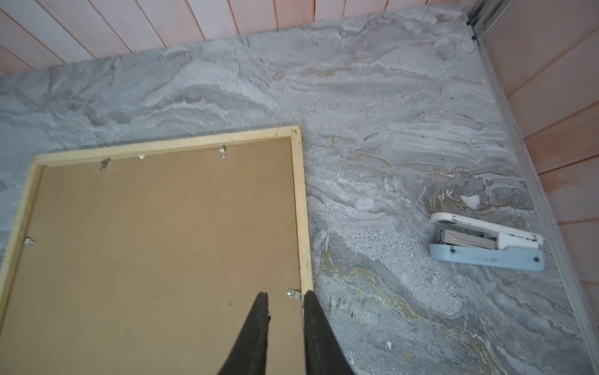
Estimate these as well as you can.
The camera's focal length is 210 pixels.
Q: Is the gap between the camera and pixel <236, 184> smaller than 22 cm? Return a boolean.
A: False
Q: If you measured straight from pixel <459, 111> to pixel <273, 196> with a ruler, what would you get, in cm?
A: 28.8
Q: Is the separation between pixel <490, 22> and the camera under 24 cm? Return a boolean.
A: False
